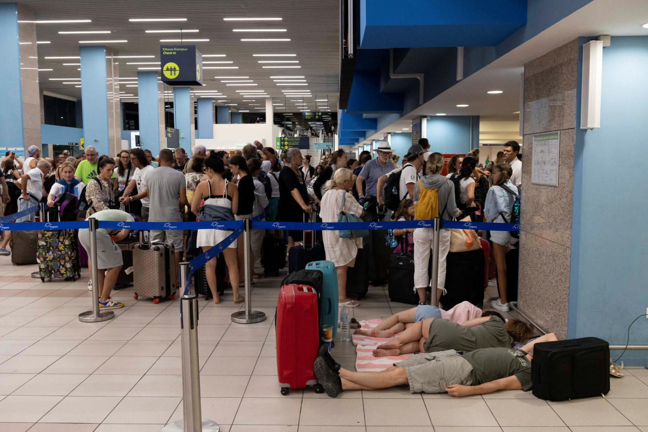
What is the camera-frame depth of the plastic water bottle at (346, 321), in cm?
504.7
